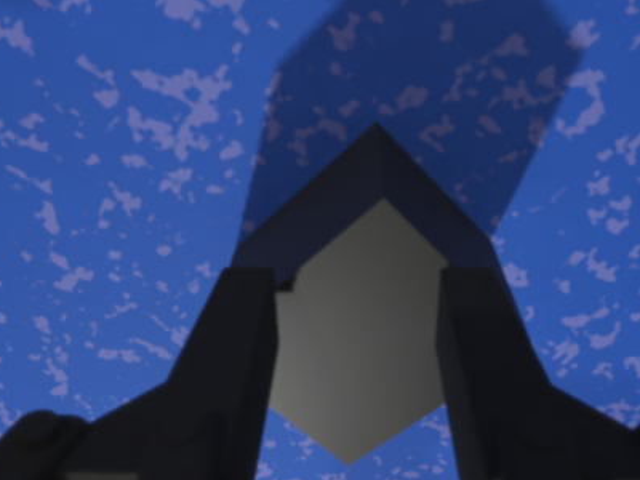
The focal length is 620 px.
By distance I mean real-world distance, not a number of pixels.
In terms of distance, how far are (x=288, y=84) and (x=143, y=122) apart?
33mm

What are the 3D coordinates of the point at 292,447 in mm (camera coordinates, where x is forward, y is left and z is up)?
(180, 8, -60)

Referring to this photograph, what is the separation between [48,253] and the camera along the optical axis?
153 mm

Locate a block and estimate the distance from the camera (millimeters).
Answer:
[362,293], 106 millimeters

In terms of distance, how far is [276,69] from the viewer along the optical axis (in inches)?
5.06

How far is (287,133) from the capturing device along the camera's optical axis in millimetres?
135

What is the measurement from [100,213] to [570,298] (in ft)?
0.38

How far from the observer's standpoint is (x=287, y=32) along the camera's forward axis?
0.12 m

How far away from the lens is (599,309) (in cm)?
15.2

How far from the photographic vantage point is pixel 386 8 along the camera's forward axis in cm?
12.2

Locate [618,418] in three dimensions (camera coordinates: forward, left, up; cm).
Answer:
(16.9, -8.2, -4.9)

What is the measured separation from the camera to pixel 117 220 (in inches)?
5.80

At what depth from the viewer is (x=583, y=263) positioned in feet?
0.48
